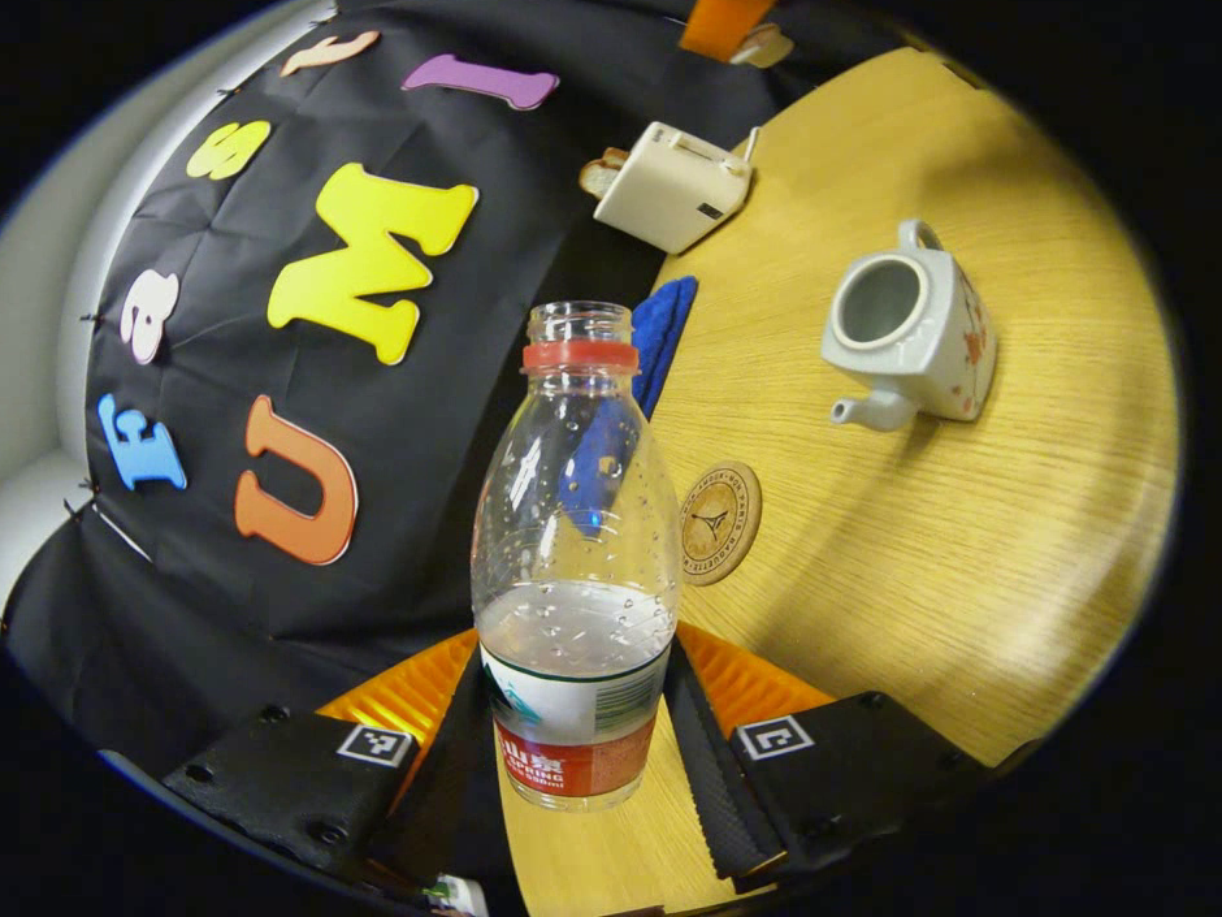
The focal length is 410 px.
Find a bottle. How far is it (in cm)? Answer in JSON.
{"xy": [577, 509], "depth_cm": 9.5}
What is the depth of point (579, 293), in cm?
54.7
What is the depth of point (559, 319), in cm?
9.9
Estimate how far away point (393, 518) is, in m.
0.587
